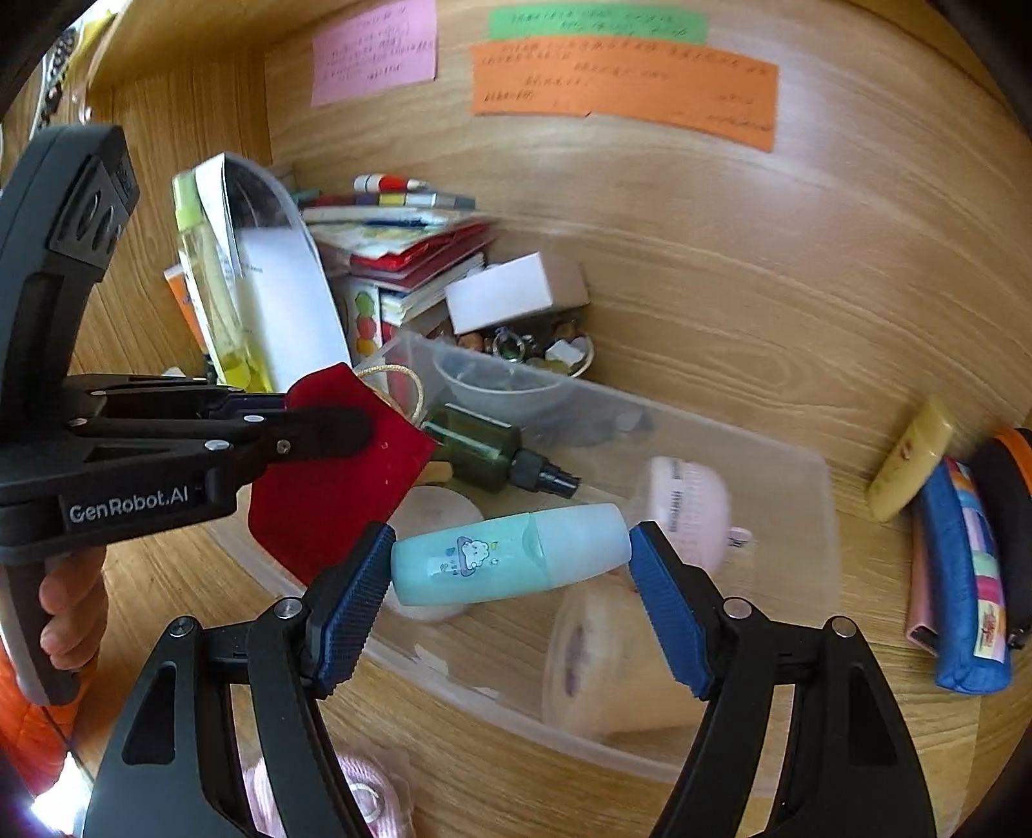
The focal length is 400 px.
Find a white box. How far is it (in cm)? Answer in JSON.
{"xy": [510, 294], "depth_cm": 22.7}
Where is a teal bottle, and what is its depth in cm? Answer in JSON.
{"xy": [510, 561], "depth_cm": 10.6}
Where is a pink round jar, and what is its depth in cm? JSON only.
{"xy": [691, 510], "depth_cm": 13.5}
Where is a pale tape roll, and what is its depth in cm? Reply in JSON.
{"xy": [613, 664], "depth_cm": 10.2}
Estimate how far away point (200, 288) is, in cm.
22.2
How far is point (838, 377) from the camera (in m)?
0.215
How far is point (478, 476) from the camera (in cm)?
21.5
